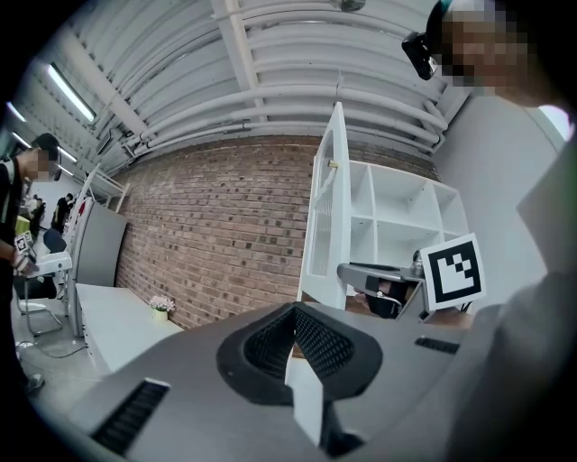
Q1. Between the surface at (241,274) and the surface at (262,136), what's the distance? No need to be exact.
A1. The 3D distance between the surface at (241,274) and the surface at (262,136) comes to 126 centimeters.

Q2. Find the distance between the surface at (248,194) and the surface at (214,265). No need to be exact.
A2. The surface at (214,265) lies at a distance from the surface at (248,194) of about 57 centimeters.

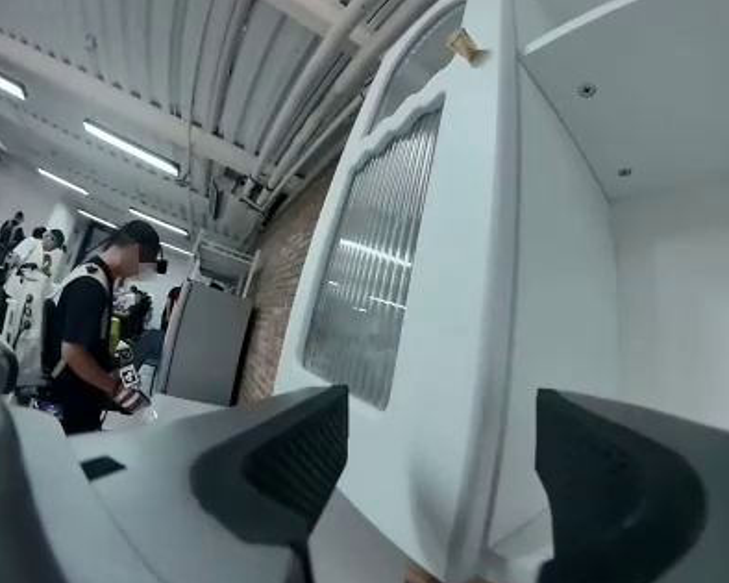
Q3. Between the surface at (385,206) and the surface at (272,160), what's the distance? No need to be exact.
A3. The 3D distance between the surface at (385,206) and the surface at (272,160) comes to 223 centimeters.

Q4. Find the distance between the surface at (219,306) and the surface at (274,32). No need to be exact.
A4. The surface at (274,32) lies at a distance from the surface at (219,306) of about 188 centimeters.

